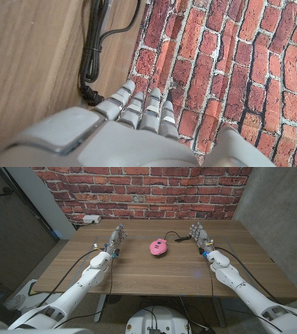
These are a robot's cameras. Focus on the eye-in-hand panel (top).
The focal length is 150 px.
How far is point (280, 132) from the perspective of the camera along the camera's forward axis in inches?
18.20

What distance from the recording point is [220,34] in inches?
21.68

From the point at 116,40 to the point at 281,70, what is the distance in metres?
0.61

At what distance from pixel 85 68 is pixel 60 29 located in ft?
0.20

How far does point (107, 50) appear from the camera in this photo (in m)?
0.31

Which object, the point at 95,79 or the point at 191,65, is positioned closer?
the point at 95,79

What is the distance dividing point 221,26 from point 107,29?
45.3cm

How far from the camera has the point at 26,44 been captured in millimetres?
133

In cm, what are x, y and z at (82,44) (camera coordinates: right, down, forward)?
(-8.7, -4.7, 21.1)

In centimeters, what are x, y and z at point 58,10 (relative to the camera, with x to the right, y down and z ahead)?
(-8.7, -6.5, 15.9)

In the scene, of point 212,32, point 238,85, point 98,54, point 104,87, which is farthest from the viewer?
point 212,32

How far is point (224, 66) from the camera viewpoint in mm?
526

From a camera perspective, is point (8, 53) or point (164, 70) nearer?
point (8, 53)

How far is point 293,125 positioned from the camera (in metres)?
0.47

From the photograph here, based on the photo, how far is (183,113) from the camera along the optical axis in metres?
0.52

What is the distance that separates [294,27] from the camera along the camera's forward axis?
544 millimetres

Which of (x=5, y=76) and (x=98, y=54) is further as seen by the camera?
(x=98, y=54)

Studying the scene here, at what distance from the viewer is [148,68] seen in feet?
1.75

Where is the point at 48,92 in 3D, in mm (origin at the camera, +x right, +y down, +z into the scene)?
(-106, 10, 168)

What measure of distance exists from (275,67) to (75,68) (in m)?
0.67

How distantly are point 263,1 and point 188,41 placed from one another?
329mm

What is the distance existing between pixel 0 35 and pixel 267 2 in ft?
2.48

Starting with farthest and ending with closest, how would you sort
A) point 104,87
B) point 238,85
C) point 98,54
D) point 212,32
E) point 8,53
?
1. point 212,32
2. point 238,85
3. point 104,87
4. point 98,54
5. point 8,53
